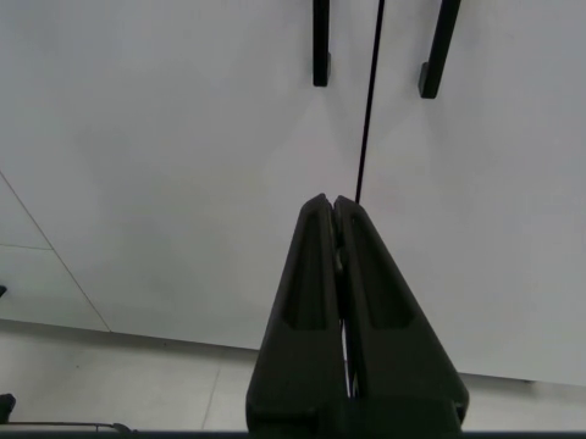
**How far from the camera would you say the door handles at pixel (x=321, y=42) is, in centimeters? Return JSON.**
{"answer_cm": 24.6}

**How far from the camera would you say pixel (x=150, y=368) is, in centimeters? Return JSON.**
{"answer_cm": 73.0}

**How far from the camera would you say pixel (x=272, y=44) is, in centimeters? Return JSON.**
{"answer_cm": 27.4}

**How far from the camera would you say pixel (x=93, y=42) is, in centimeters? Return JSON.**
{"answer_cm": 29.2}

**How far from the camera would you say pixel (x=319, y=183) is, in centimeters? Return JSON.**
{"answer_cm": 36.6}

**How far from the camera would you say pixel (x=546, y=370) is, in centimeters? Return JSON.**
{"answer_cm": 57.9}

